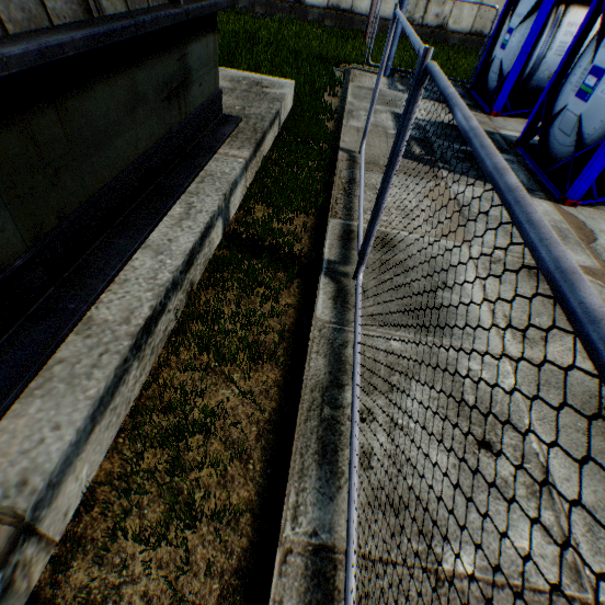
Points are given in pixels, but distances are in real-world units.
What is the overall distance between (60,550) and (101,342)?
4.19 feet

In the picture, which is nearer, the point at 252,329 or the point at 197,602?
the point at 197,602

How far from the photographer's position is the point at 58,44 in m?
2.05

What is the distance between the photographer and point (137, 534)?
7.02ft

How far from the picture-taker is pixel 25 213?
91.2 inches

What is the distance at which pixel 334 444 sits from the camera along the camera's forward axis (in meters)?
2.66

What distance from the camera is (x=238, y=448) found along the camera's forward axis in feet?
8.50

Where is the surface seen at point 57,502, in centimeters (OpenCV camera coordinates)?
(-137, 111, 194)

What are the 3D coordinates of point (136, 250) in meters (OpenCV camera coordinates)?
(-1.49, -0.47, 3.12)

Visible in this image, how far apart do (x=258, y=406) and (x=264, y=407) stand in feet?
0.36

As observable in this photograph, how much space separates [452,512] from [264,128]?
5852mm

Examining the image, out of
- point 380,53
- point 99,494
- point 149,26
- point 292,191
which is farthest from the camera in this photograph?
point 380,53

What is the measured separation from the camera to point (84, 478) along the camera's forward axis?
2.18m

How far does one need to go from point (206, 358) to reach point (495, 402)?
103 inches

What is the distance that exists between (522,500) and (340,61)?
47.0 ft

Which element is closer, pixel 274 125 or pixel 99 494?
pixel 99 494

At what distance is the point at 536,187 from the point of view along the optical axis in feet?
22.0

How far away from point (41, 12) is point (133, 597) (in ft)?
11.9

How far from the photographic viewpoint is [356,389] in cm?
281

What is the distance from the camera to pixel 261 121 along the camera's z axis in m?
5.89

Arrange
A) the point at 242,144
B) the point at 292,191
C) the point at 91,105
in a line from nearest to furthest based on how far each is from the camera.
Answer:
the point at 91,105
the point at 242,144
the point at 292,191

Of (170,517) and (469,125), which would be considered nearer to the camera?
(469,125)

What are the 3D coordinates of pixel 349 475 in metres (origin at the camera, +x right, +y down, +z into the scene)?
(0.31, 1.15, 2.35)
